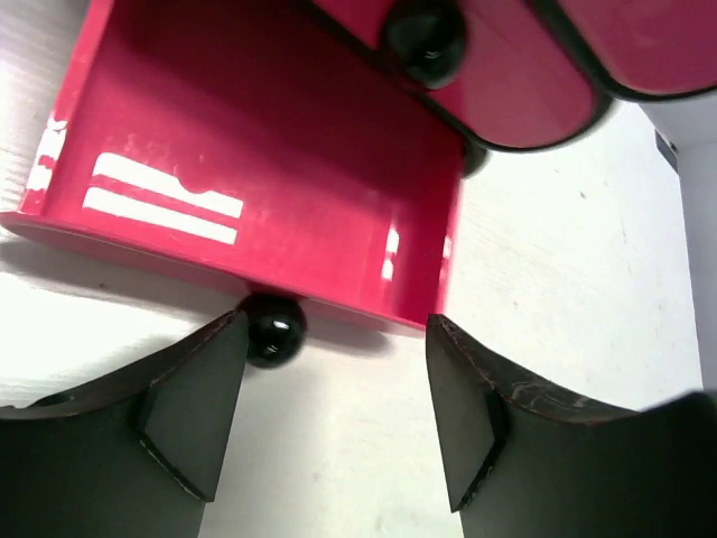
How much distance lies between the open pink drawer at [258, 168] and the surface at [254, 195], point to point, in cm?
Roughly 1.3 cm in a straight line.
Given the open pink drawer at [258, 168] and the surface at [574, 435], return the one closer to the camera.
It's the surface at [574, 435].
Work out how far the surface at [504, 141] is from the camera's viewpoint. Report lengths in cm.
Close to 20.9 cm.
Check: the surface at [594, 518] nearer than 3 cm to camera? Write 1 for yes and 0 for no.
0
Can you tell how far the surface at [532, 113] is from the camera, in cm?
18.6 cm, roughly.
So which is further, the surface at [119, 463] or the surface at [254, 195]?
Probably the surface at [254, 195].
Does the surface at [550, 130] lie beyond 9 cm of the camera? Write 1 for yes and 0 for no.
1
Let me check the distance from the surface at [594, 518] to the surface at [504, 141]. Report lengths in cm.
The distance is about 18.7 cm.
